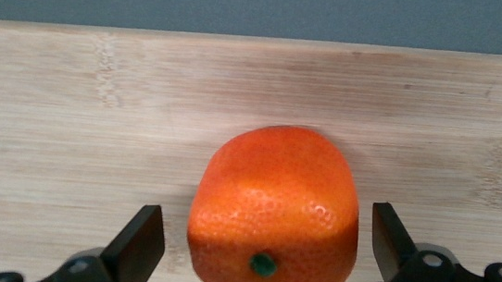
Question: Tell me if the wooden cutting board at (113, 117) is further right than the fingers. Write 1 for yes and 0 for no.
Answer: 0

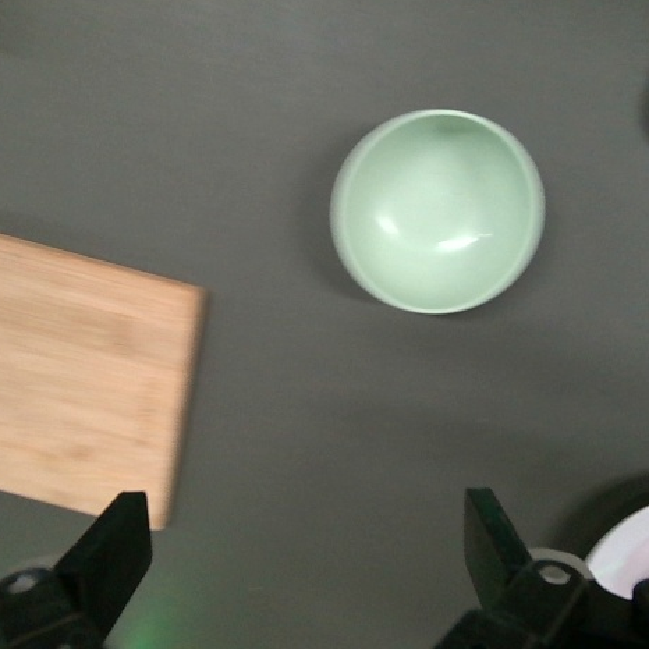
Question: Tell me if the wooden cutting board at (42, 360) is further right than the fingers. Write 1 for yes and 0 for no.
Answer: 0

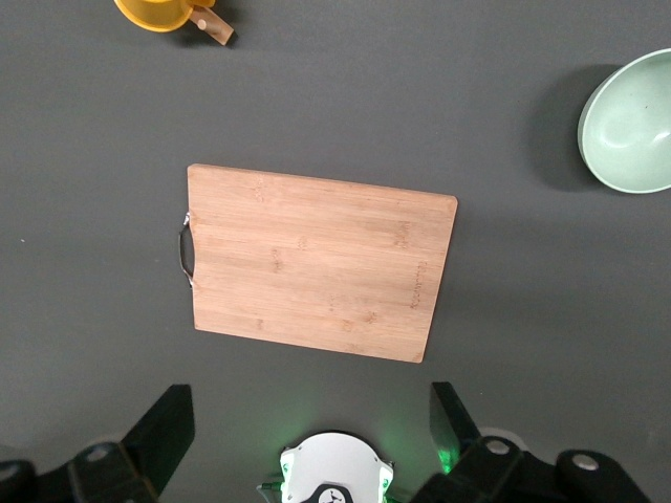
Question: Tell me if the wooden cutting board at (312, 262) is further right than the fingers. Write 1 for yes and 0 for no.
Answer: 0

